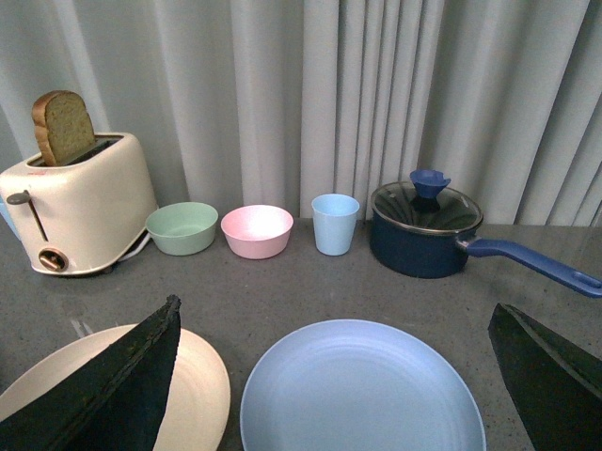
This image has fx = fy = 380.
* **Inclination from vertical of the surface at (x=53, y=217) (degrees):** 1
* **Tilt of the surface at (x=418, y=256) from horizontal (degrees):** 85
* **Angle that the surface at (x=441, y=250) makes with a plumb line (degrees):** 5
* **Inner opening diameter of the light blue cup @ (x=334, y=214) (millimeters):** 67
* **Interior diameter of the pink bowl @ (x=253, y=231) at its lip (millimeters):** 107
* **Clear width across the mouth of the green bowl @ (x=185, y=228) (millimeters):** 107
